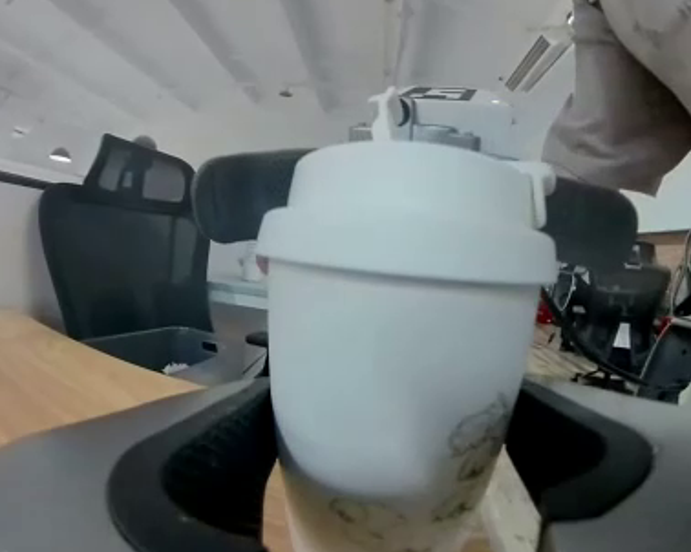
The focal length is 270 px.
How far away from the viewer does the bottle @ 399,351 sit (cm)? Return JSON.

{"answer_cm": 7}

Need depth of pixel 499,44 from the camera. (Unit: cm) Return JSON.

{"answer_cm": 229}

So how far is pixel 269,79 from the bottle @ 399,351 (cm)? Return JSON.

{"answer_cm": 570}

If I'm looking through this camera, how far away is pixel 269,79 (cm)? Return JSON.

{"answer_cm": 430}

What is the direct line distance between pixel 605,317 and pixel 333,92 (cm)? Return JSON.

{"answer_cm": 526}

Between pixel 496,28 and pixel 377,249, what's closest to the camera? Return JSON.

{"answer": "pixel 377,249"}

